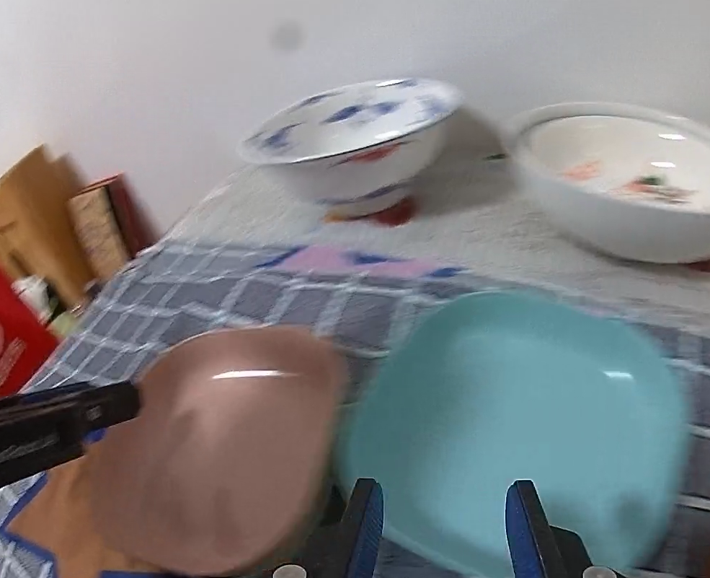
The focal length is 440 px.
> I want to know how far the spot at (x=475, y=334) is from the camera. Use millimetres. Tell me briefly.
Along the camera's viewing axis, the spot at (x=475, y=334) is 227 mm out.
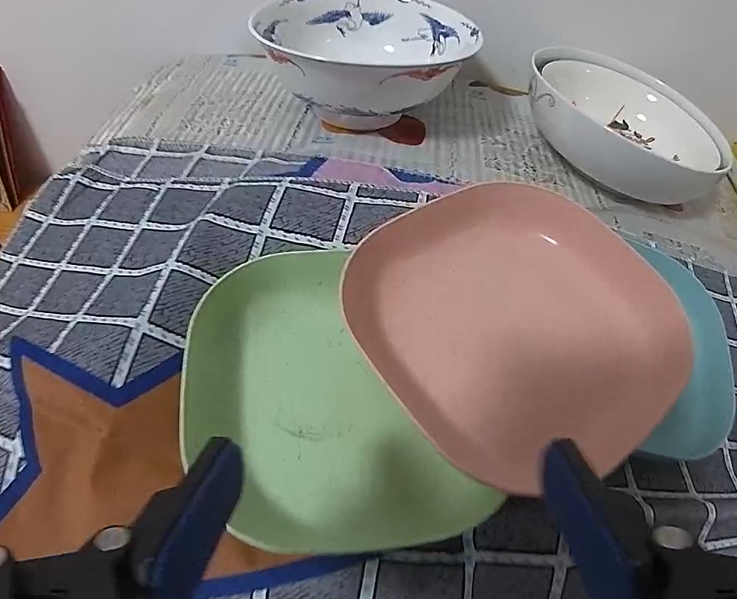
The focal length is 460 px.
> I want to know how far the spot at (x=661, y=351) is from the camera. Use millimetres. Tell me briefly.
Along the camera's viewing axis, the spot at (x=661, y=351) is 176 mm out.
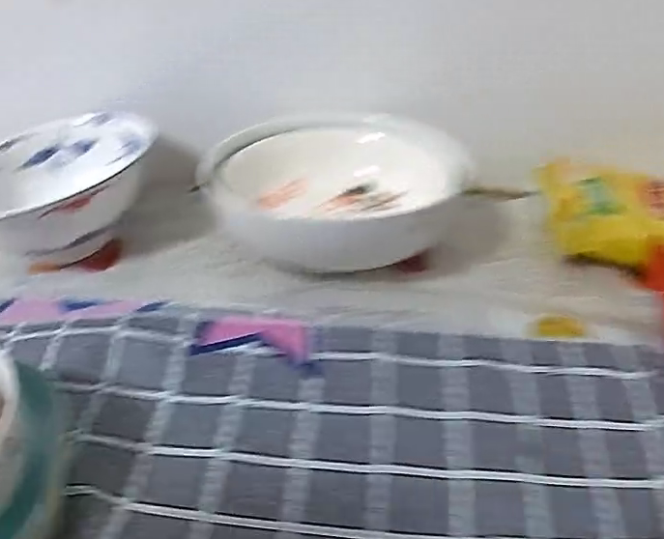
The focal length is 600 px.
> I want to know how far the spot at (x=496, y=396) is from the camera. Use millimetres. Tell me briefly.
Along the camera's viewing axis, the spot at (x=496, y=396) is 333 mm out.
